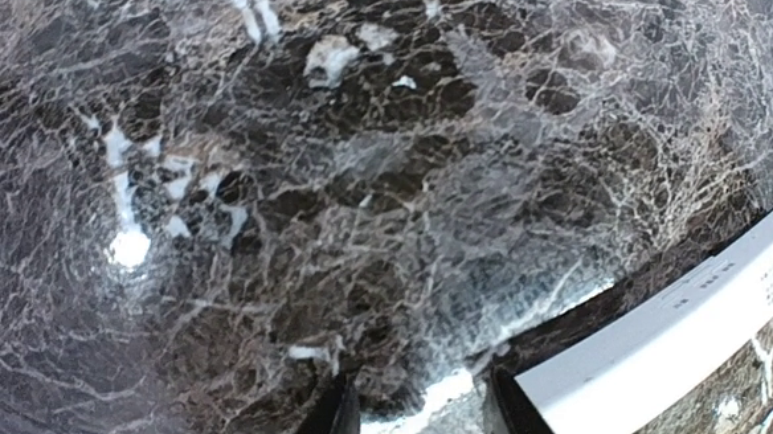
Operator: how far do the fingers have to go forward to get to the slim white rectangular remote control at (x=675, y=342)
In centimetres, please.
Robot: 1.8 cm
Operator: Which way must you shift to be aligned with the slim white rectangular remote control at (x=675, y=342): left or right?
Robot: Right
